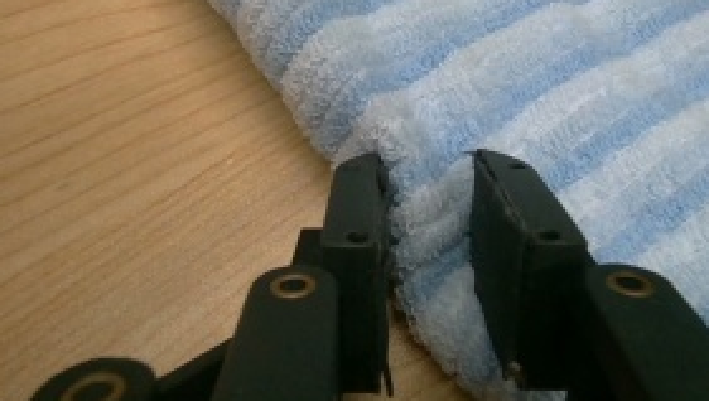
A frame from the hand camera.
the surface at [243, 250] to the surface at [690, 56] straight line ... 4.3 inches.
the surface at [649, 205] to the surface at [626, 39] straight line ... 1.9 inches.
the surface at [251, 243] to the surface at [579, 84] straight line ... 2.9 inches.
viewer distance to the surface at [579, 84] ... 4.2 inches.
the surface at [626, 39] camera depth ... 4.9 inches.
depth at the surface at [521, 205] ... 3.0 inches.
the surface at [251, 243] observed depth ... 4.3 inches.
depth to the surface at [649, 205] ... 3.8 inches.
